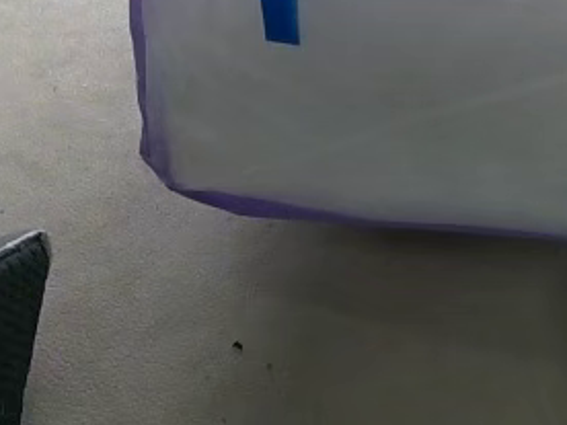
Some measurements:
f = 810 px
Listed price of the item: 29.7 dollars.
Question: Which is the more faraway one, the spot at column 40, row 21 or the point at column 526, row 5?
Answer: The spot at column 40, row 21

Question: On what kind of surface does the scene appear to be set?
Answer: A plain greyish-beige surface

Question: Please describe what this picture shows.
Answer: The picture shows a close view of a large pale object with purple edges and a blue strip near the top, resting on a greyish-beige surface, with a dark pointed shape at the left edge.

Question: The spot at column 148, row 304 and the spot at column 233, row 202: which of them is farther from the lens?
Answer: The spot at column 148, row 304

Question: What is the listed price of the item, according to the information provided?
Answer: The listed price of the item is 29.7 dollars.

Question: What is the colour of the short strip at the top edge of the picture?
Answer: Blue

Question: Depth estimate for the spot at column 288, row 284, please.
Answer: Approximately 0.107 metres

